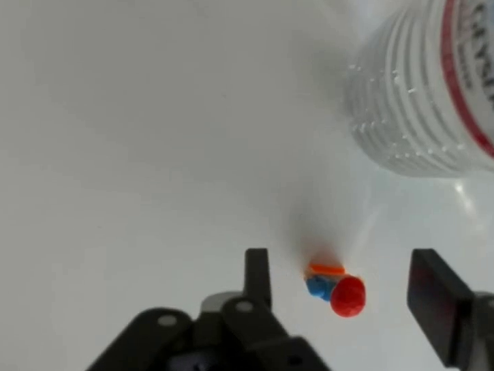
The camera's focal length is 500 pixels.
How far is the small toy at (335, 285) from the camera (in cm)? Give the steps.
Real size ≈ 1.3 cm
Opposite edges: (326, 300), (346, 271)
Size in pixels = sqrt((346 - 326)^2 + (300 - 271)^2) = 35 px
Distance from the camera = focal length * real size / size in pixels = 500 * 1.3 / 35 = 18.6 cm
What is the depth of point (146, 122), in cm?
20.2
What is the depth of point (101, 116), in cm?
20.1
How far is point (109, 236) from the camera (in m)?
0.206
